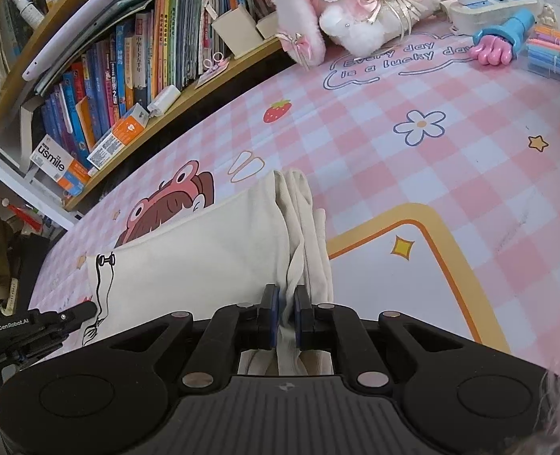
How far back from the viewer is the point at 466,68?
0.20 metres

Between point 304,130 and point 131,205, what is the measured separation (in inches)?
11.52

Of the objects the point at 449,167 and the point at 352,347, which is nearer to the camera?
the point at 352,347

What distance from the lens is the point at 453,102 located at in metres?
0.20

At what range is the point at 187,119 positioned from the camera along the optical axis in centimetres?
47.2

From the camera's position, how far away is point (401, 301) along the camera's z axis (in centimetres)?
14.7

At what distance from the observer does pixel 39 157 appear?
442 mm

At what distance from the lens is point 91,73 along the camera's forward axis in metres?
0.41

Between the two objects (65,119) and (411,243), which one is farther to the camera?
(65,119)

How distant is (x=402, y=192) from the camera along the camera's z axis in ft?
0.60

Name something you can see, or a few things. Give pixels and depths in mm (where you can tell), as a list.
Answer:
- white-and-pink plush rabbit (359, 0): 248 mm
- black line drawing (106, 260)

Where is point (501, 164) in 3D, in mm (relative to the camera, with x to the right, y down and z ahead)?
(142, -40, 149)

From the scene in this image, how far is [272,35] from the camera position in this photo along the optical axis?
15.09 inches

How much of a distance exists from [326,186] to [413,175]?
0.217ft

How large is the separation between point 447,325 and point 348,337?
86 mm

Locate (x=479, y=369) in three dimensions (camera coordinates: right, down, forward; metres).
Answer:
(0.046, 0.033, 0.052)

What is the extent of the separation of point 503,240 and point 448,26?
0.949 ft

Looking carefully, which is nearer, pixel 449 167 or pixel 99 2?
pixel 449 167
